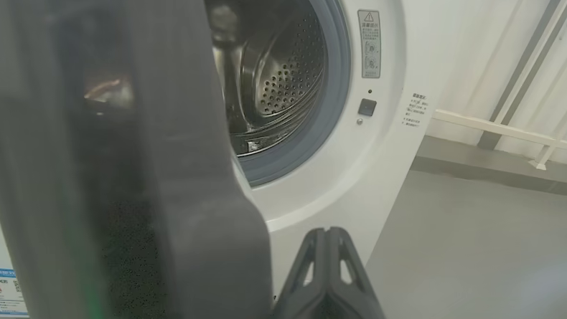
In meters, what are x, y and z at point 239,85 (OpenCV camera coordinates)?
(-0.055, -0.093, 0.471)

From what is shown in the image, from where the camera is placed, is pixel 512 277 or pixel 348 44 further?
pixel 512 277

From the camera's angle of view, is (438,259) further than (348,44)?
Yes

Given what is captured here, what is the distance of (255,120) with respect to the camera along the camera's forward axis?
49.4 cm

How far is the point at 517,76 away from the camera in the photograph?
4.562 feet

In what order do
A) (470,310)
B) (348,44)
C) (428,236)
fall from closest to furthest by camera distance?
(348,44) → (470,310) → (428,236)

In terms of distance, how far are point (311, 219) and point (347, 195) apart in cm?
6.5

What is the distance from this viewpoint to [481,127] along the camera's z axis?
146.2cm

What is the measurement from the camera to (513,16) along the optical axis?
1273mm

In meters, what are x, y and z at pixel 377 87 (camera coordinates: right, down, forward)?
(0.118, -0.091, 0.443)

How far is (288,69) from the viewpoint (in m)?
0.447

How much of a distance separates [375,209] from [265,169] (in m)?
0.178

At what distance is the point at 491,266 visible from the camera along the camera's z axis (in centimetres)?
96.1

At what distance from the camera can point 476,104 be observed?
1.445 m

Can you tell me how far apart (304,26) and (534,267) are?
1062mm

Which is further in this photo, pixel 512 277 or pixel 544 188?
pixel 544 188

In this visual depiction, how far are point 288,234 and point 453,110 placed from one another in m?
1.205

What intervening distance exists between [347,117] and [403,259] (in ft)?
1.993

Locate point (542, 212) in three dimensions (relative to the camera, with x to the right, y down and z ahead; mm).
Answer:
(1058, 217, 1325)

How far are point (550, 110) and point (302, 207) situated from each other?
1.566 meters

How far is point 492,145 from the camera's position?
1.588 metres

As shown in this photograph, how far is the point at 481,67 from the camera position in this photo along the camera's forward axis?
53.62 inches

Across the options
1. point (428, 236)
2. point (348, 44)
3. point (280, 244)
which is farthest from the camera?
point (428, 236)
